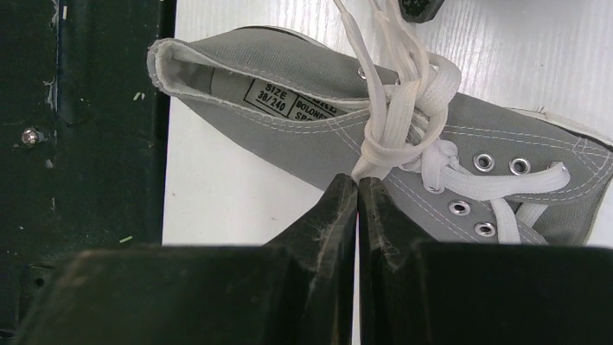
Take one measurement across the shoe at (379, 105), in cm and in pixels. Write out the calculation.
True span ~ 17.9 cm
Edges: (236, 29), (594, 220)
Apparent span = sqrt((594 - 236)**2 + (220 - 29)**2) = 406 px
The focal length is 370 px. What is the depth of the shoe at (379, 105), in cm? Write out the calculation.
Depth = focal length * true span / apparent span = 370 * 17.9 / 406 = 16.3 cm
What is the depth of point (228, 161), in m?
0.22
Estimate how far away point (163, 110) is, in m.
0.22
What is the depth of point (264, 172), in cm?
22.0
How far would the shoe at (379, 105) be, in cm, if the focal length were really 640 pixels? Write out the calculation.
Depth = focal length * true span / apparent span = 640 * 17.9 / 406 = 28.2 cm
